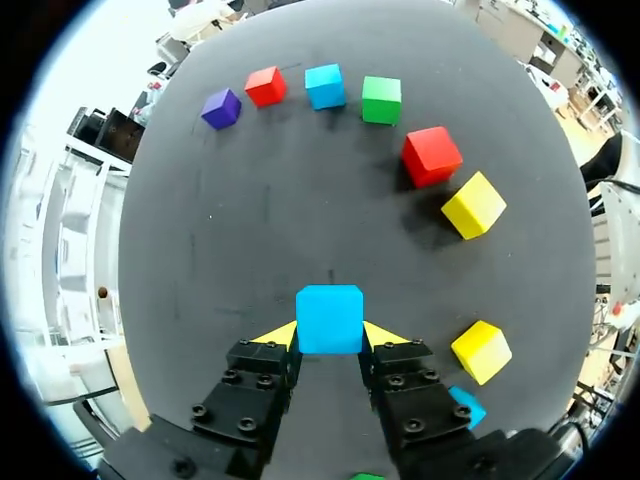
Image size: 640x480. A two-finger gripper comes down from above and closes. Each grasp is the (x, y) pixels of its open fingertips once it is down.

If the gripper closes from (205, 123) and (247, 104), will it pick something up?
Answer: Yes

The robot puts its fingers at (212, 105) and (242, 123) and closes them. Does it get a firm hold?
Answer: Yes

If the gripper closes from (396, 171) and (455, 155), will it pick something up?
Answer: Yes

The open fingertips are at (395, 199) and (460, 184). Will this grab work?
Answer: No

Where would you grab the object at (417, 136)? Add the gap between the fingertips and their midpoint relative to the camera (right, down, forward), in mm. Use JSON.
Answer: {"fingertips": [[378, 171], [464, 150]], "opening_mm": 78, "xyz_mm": [72, -64, 137]}

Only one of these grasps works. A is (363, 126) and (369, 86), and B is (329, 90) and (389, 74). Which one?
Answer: A

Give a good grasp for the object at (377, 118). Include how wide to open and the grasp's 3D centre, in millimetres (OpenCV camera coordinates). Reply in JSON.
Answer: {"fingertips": [[351, 103], [411, 111]], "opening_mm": 52, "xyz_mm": [45, -118, 148]}

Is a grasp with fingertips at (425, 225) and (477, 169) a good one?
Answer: Yes

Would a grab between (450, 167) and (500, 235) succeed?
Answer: No

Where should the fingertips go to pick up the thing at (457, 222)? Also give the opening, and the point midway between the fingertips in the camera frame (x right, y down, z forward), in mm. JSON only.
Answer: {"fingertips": [[434, 198], [497, 220]], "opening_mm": 56, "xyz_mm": [100, -25, 127]}

